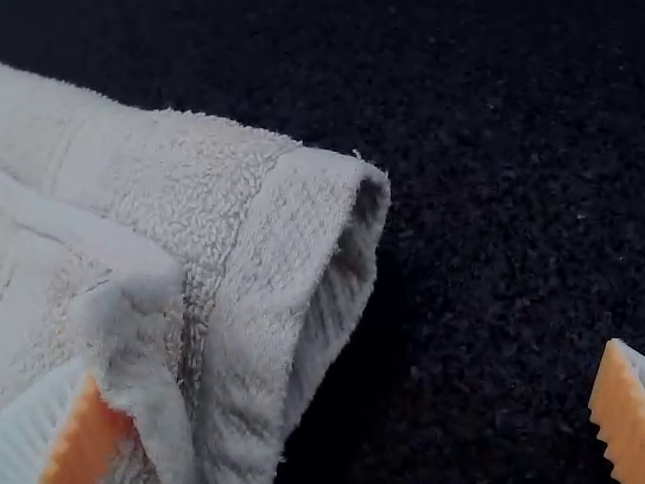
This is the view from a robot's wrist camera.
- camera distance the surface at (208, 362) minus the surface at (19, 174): -4.5 centimeters
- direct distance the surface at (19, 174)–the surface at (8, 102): 3.5 centimeters
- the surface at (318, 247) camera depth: 11.6 centimeters
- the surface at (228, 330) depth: 11.9 centimeters
